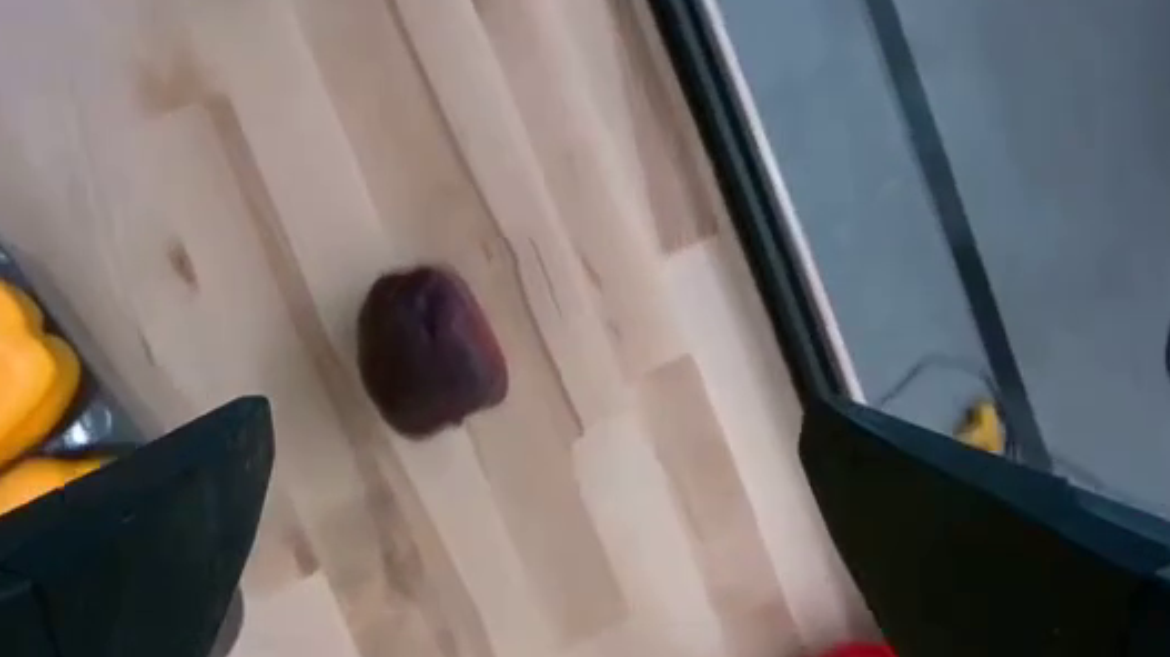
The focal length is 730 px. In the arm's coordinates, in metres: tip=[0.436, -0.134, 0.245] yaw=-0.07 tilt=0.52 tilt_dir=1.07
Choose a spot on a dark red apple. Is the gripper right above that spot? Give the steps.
Dark red apple: at (429, 349)
Spot straight below the gripper: (401, 413)
Error right in the image ≈ 0.010 m
Error up in the image ≈ 0.027 m
Image right, in the arm's axes = (cos(yaw), sin(yaw)) = (cos(-0.07), sin(-0.07)) = (0.998, -0.070)
Image up, in the arm's axes = (-sin(yaw), cos(yaw)) = (0.070, 0.998)
Move = error right · image right + error up · image up = 0.010 · (0.998, -0.070) + 0.027 · (0.070, 0.998) = (0.012, 0.026) m
Target = tip + move = (0.436, -0.134) + (0.012, 0.026) = (0.448, -0.108) m
Length of the move = √(0.012² + 0.026²) = 0.029 m
Lined up (within 0.02 m)? 0.029 ≥ 0.02, so no
